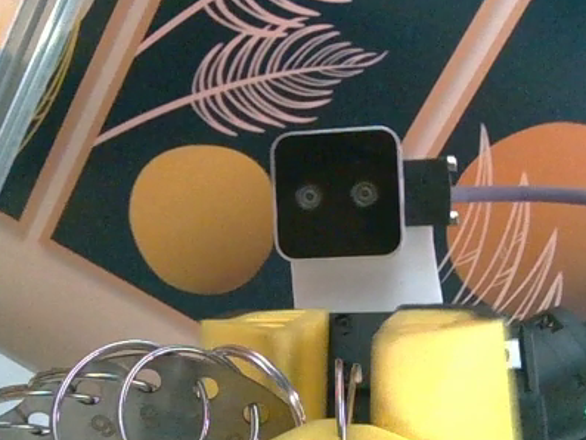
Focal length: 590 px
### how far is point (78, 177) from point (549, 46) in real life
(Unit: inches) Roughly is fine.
~22 in

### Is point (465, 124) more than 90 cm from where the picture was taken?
No

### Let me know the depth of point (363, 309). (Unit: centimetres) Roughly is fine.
~20 cm

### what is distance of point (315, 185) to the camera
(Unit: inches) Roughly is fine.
~8 in

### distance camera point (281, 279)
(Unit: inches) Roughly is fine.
~27 in

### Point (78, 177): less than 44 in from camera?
Yes

